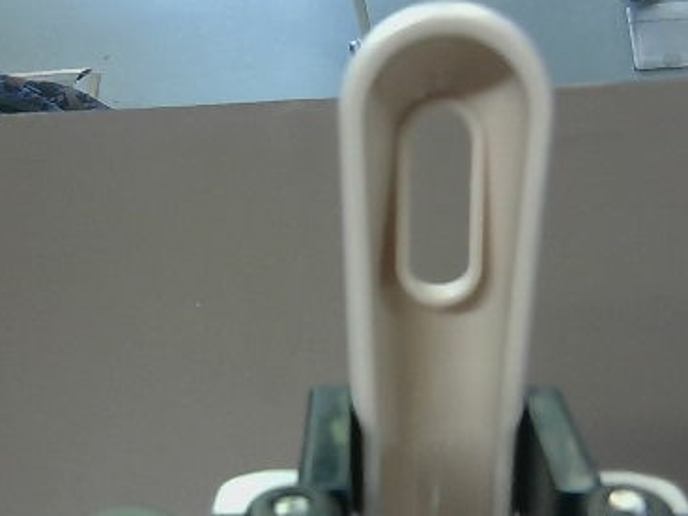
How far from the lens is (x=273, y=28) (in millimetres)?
1410

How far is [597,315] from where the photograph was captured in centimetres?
41.3

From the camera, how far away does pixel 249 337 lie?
1.417ft

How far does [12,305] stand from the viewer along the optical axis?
45.4 cm

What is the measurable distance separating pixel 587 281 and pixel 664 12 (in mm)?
1074

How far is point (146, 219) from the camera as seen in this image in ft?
1.512

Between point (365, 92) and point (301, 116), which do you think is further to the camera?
point (301, 116)

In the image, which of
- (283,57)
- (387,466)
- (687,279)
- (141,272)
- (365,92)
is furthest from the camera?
(283,57)

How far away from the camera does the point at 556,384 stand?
40.5 centimetres

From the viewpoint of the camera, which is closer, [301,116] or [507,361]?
[507,361]

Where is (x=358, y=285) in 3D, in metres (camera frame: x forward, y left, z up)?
(0.145, -0.002, -0.005)

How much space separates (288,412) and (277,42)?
42.25 inches

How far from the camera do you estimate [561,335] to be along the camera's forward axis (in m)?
0.412

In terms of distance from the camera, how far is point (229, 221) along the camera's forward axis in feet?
1.490

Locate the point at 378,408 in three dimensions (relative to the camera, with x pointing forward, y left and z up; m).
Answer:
(0.152, -0.006, -0.026)

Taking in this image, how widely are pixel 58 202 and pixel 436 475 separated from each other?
364mm

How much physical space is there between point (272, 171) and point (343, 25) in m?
0.994

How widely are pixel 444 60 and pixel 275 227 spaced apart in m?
0.321

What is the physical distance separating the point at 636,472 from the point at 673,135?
0.560ft

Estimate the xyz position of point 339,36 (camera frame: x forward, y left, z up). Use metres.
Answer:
(1.388, 0.007, 0.357)

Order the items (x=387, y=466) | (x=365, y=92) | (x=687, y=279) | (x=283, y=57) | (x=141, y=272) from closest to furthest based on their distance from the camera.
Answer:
1. (x=365, y=92)
2. (x=387, y=466)
3. (x=687, y=279)
4. (x=141, y=272)
5. (x=283, y=57)

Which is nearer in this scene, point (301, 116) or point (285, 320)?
point (285, 320)

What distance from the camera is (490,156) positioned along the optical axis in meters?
0.142
